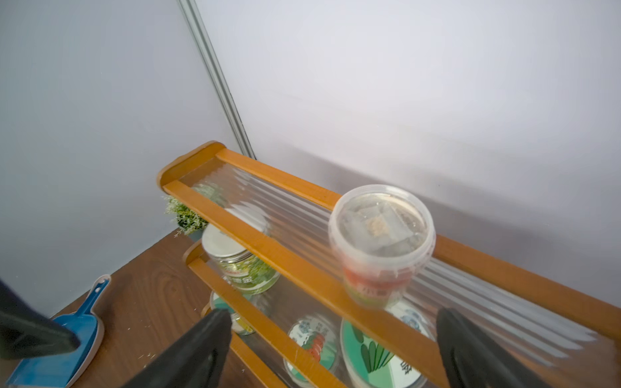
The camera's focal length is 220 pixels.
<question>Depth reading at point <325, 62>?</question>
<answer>The camera is 0.389 metres from point <325, 62>.</answer>
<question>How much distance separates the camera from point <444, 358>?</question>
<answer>Somewhere near 0.087 metres.</answer>
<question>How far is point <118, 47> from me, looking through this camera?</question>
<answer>Looks like 0.513 metres.</answer>
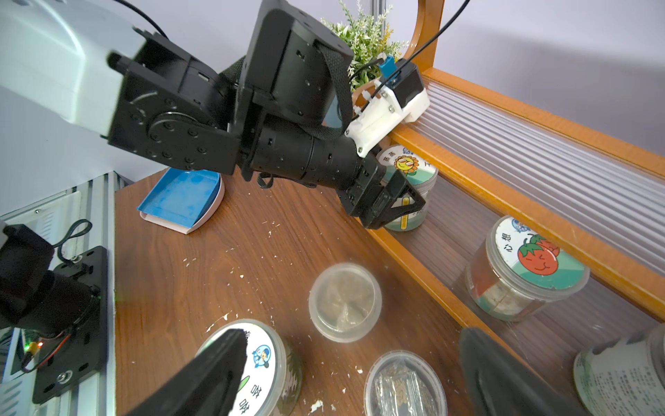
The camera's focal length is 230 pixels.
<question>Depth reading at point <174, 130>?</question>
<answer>The camera is 0.162 metres from point <174, 130>.</answer>
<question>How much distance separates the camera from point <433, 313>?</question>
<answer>Somewhere near 0.303 metres.</answer>
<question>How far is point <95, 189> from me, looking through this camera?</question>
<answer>Looks like 0.495 metres.</answer>
